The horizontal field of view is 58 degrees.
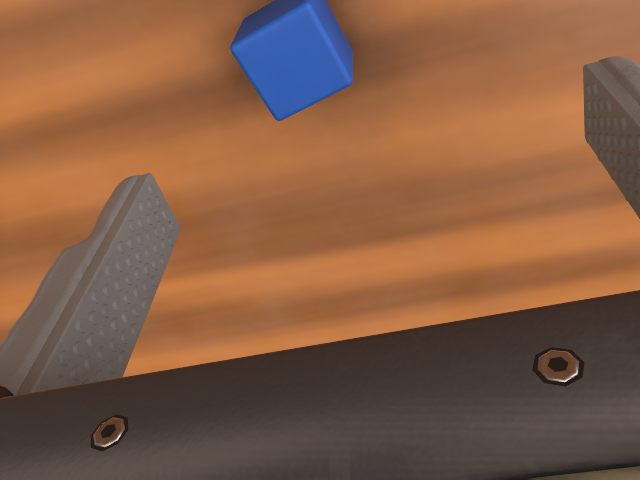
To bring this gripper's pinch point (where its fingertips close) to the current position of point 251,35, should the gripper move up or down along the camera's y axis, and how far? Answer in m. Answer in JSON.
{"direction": "up", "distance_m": 0.042}

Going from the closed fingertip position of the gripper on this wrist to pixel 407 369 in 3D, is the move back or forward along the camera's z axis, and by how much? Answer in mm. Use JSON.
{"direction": "back", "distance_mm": 88}

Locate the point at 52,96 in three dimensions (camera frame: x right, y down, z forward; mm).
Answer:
(-105, -56, 227)

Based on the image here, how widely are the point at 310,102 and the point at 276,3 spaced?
1.39 inches

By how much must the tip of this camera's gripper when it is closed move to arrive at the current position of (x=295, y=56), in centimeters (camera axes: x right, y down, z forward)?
(-1.8, -3.6, 3.2)

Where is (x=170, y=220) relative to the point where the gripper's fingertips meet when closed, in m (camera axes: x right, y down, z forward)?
(-0.052, 0.017, 0.011)

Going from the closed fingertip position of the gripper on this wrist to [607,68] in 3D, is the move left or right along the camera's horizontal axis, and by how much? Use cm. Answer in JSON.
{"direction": "right", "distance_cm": 5.3}

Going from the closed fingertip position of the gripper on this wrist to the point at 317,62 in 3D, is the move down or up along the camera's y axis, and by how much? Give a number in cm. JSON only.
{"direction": "up", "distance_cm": 3.4}

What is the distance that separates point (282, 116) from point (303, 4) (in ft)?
0.12

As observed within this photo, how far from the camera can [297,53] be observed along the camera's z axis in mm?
182

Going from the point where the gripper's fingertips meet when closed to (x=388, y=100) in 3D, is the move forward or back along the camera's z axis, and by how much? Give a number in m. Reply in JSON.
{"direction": "forward", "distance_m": 0.071}

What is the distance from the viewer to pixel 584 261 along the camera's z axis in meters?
0.27

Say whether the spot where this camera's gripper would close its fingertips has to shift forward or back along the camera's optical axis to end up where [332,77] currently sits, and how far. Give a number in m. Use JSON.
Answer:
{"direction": "forward", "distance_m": 0.036}

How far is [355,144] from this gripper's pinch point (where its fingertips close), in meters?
0.09

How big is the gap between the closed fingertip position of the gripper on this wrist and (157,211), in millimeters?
56

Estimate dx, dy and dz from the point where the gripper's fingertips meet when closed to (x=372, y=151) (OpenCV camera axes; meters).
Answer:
(0.011, -0.014, 0.085)

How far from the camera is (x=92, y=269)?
0.12 m

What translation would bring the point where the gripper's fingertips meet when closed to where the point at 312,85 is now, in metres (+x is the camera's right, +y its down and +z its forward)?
(-0.013, -0.028, 0.038)

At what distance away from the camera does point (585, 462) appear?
4.9 centimetres

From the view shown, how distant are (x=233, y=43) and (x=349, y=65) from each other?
0.04 metres
